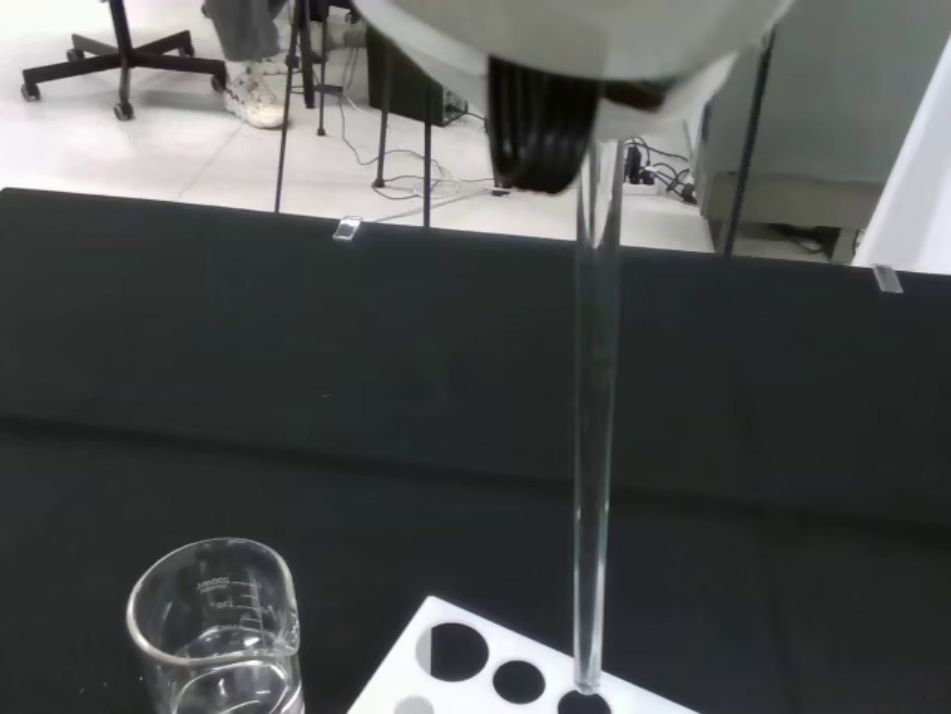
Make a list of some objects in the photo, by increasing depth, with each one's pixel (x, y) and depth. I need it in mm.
- glass beaker: [214, 624]; 435 mm
- white sneaker: [247, 95]; 2878 mm
- white sneaker: [272, 66]; 2929 mm
- black office chair: [86, 55]; 3195 mm

